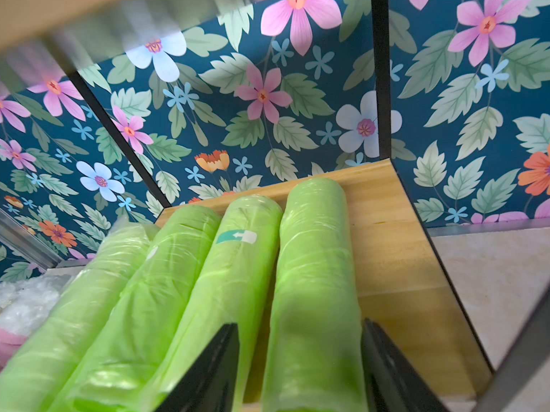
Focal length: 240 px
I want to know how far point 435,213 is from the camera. About 0.384 metres.
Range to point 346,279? About 0.126 metres from the camera.
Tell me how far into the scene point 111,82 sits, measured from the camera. 0.361 metres or so.
